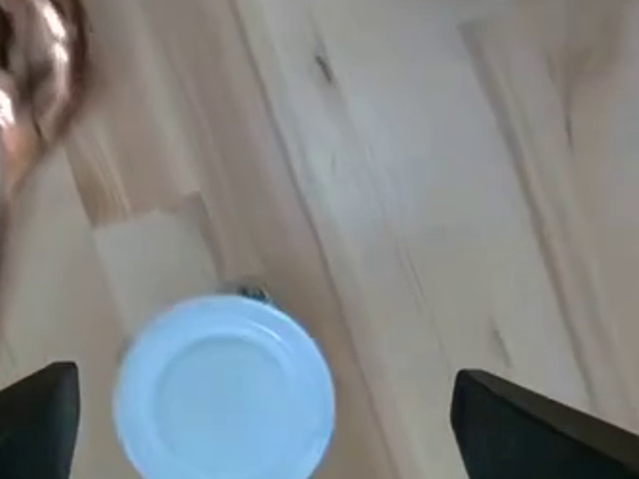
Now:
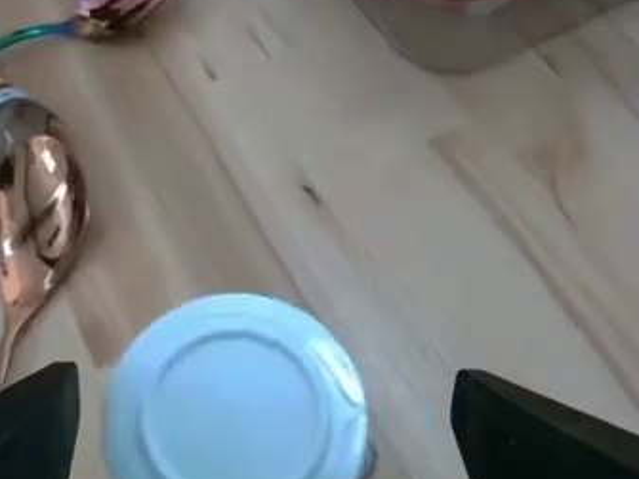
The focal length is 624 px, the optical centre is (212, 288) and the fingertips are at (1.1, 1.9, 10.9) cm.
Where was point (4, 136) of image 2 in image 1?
out of view
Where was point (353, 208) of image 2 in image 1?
[364, 91]
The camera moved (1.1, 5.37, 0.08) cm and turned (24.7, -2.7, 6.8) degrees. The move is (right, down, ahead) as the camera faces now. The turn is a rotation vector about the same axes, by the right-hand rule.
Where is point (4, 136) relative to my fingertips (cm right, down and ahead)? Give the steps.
In image 1: out of view, so can't triangulate
Depth by eye ≈ 23.2 cm
Right of the camera = (x - centre x) * depth / focal length = (4 - 212) * 23.2 / 624 = -7.7 cm
Down from the camera = (y - centre y) * depth / focal length = (136 - 288) * 23.2 / 624 = -5.7 cm
Offset = (right, down, depth) - fingertips = (-7.7, -5.7, 23.2) - (1.1, 1.9, 10.9) = (-8.8, -7.6, 12.3) cm
Between the fingers? no
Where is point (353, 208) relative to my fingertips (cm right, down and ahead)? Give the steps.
In image 1: (364, 91)
Lens distortion: small
Without the rotation = (364, 91) rotated by (-24.7, 2.7, -6.8) degrees = (380, 348)
Disparity in y = 348 - 208 = 140 px
Pixels from centre = 348 - 288 = 60 px
Depth = (focal length * move down - pixels from centre * move ahead) / disparity = (624 * 5.37 - 60 * 0.08) / 140 = (3350.88 - 4.8) / 140 = 3346.08 / 140 = 23.9 cm
Right of the camera = (x - centre x) * depth / focal length = (353 - 212) * 23.9 / 624 = 5.4 cm
Down from the camera = (y - centre y) * depth / focal length = (208 - 288) * 23.9 / 624 = -3.1 cm
Offset = (right, down, depth) - fingertips = (5.4, -3.1, 23.9) - (1.1, 1.9, 10.9) = (4.3, -5.0, 13.0) cm
Between the fingers? no
